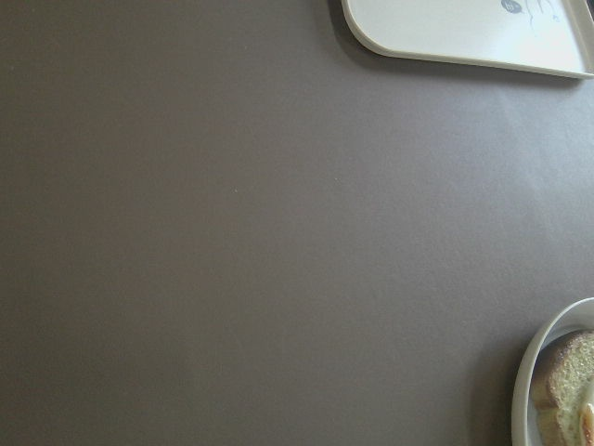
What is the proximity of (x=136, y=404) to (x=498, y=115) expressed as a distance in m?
0.352

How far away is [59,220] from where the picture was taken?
222mm

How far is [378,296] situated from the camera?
0.922 feet

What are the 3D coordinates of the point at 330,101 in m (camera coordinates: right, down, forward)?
(0.024, -0.089, 0.309)

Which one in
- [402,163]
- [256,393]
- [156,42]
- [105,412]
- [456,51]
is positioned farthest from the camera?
[456,51]

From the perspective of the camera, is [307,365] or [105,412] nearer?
[105,412]

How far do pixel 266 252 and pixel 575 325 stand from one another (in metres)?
0.244

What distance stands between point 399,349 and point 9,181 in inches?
9.51

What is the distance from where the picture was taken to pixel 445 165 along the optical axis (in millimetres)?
334

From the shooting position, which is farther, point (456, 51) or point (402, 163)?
point (456, 51)

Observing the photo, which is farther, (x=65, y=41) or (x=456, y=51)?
(x=456, y=51)

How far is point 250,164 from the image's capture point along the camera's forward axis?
0.272 meters

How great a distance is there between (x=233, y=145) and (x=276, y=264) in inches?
3.12

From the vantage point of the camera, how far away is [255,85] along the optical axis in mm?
289

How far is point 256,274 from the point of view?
0.834ft

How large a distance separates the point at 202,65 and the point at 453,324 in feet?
0.790

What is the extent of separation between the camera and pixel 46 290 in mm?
212

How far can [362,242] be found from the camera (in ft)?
0.944

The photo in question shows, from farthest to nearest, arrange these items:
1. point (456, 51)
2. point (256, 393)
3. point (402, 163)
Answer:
point (456, 51) > point (402, 163) > point (256, 393)

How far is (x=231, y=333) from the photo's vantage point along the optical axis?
24.0cm

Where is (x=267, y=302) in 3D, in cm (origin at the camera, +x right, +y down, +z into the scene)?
(-1.7, 4.5, 25.2)

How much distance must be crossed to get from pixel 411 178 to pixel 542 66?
7.86 inches

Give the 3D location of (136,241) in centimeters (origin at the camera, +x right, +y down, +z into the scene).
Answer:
(-8.7, 0.8, 23.4)
